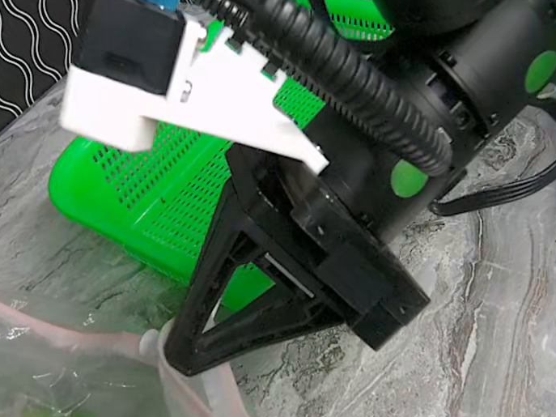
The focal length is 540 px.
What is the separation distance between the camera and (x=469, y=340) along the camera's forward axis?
0.424 m

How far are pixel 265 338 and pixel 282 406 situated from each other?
0.198 m

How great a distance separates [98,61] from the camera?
16.4 centimetres

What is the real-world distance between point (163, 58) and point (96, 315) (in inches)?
14.98

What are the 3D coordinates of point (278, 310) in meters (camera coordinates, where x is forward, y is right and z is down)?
(0.230, 0.000, 0.041)

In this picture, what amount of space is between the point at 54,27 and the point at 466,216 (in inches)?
25.14

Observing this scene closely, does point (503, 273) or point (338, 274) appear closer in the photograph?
point (338, 274)

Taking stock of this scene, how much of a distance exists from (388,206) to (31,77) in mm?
732

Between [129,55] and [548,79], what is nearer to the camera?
[129,55]

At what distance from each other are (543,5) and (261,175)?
11.0cm

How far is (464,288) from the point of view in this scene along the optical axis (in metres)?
0.458

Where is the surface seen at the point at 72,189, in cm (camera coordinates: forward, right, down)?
(48.3, -17.9, -1.4)

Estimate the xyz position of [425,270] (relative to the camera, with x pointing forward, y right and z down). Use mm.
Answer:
(476, 131, 52)

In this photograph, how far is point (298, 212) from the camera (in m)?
0.193

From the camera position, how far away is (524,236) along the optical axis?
0.485 m

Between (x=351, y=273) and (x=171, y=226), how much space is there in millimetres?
379

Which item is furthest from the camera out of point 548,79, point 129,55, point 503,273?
point 503,273

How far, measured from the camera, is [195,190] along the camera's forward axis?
59.0cm

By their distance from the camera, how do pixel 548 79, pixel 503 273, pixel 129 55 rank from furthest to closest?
pixel 503 273
pixel 548 79
pixel 129 55

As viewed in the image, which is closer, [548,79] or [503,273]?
[548,79]

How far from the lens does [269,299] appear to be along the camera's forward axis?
0.759ft

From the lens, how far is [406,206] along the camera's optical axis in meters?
0.200

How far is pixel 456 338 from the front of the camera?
42.8cm
